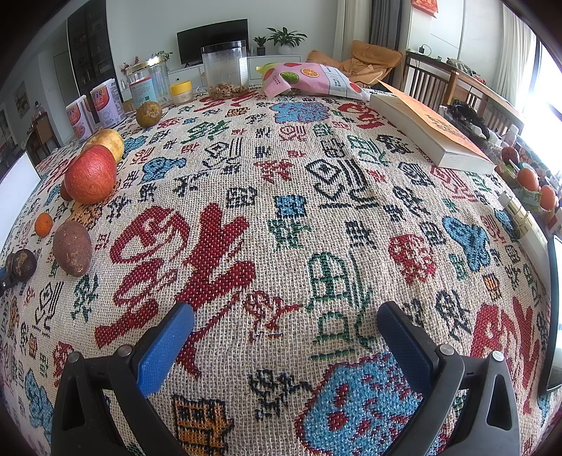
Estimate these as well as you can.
What's the spatial distance between point [100, 278] and the pink snack bag near [309, 78]? Reply in plain English.
Just about 39.8 centimetres.
is point [214, 381] more distant from the lens than the book near [432, 129]
no
how far apart point [157, 397] and the book near [432, 129]
Reply in plain English.
They're about 37.0 centimetres apart.
Looking at this photo, is the pink snack bag near [309, 78] or point [100, 278] farther from where the picture was taken? Reply in plain English.
The pink snack bag near [309, 78] is more distant.
How far are point [229, 300] and point [276, 290] from each other? Reply in plain English.
Looks like 2.7 centimetres.
Give me the range from the camera to point [157, 397]. Reply in plain English.
I'd say 7.9 centimetres.
What's the camera's distance to point [276, 290]? Reply in plain English.
11.9 centimetres from the camera.
